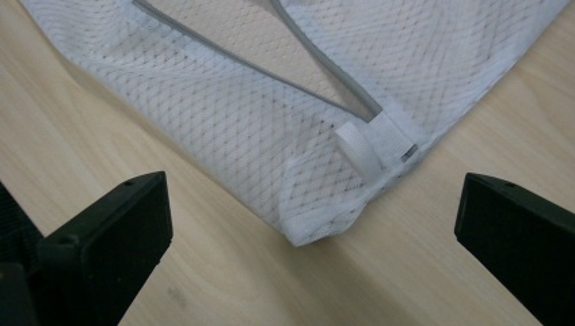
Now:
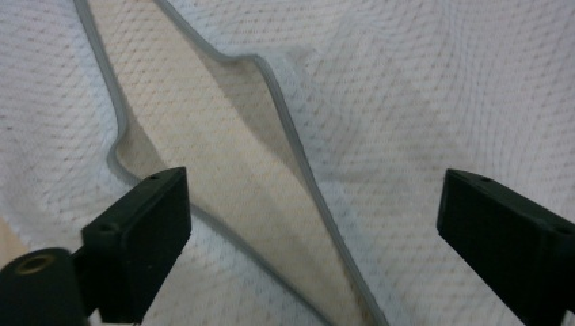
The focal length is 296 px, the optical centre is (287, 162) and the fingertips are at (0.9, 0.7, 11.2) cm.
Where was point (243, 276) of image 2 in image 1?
[232, 73]
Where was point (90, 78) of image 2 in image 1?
out of view
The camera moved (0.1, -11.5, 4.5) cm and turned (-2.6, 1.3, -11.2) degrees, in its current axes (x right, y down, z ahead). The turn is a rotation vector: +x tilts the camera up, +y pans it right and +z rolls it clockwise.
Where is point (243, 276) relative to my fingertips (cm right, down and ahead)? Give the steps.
Match in image 1: (232, 73)
Lens distortion: small
Without the rotation = (232, 73) rotated by (2.6, -1.3, 11.2) degrees = (244, 48)
Parallax in y = 48 - 276 = -228 px
Pixels from centre = 48 - 162 = -114 px
Depth = (focal length * move down - pixels from centre * move ahead) / parallax = (296 * (-11.5) - (-114) * 4.5) / (-228) = (-3404 - (-513)) / (-228) = -2891 / (-228) = 12.7 cm
Right of the camera = (x - centre x) * depth / focal length = (243 - 287) * 12.7 / 296 = -1.9 cm
Down from the camera = (y - centre y) * depth / focal length = (276 - 162) * 12.7 / 296 = 4.9 cm
From the fingertips = (right, down, depth) - fingertips = (-1.9, 4.9, 12.7) - (0.9, 0.7, 11.2) = (-2.8, 4.2, 1.5) cm
Between the fingers? no
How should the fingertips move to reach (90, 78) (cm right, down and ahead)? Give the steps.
Match in image 1: out of view, so can't triangulate
Depth by eye ≈ 15.4 cm
Right of the camera ≈ -10.4 cm
Down from the camera ≈ -4.4 cm
From the fingertips = (right, down, depth) - fingertips = (-10.4, -4.4, 15.4) - (0.9, 0.7, 11.2) = (-11.3, -5.1, 4.2) cm
Between the fingers? no
